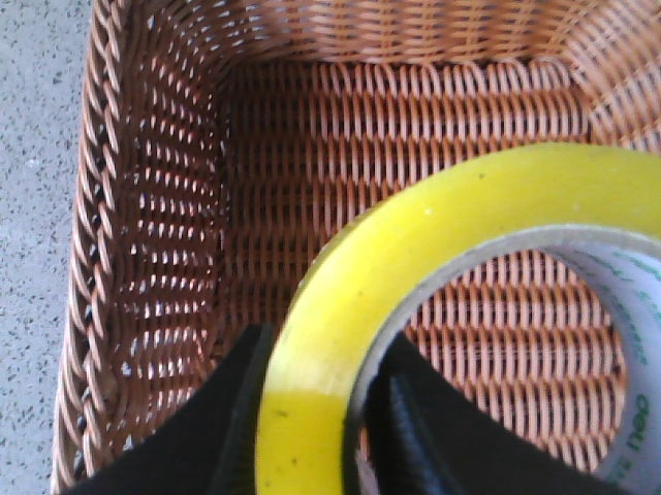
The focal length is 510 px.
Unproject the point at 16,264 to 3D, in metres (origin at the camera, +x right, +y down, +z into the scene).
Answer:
(-0.151, 0.019, 0.244)

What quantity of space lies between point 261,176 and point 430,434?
18.2 cm

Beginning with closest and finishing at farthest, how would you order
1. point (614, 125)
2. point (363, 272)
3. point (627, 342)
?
point (363, 272) → point (627, 342) → point (614, 125)

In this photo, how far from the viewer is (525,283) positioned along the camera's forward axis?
0.750 ft

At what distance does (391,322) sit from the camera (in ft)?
0.279

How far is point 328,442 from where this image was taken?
0.084m

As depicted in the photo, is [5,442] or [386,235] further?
[5,442]

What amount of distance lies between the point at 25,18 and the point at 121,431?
22.2 centimetres

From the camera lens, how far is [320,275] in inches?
3.44

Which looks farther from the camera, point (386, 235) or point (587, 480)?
point (386, 235)

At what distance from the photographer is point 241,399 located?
8.0cm

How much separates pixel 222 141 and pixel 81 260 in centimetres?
9.1

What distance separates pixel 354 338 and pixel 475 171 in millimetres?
35

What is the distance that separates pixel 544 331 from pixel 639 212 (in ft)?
0.505

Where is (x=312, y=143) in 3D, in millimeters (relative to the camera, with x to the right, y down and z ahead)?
(-9, -39, 242)

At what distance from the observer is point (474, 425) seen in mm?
72

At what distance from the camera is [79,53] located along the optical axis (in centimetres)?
26.4

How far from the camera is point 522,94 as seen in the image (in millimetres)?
244

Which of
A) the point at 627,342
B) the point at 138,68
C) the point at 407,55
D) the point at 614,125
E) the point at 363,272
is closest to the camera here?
the point at 363,272

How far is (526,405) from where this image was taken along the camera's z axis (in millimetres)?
220

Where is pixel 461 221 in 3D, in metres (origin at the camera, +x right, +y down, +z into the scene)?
(0.022, -0.001, 0.085)

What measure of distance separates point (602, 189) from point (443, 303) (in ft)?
0.485

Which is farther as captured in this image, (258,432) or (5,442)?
(5,442)
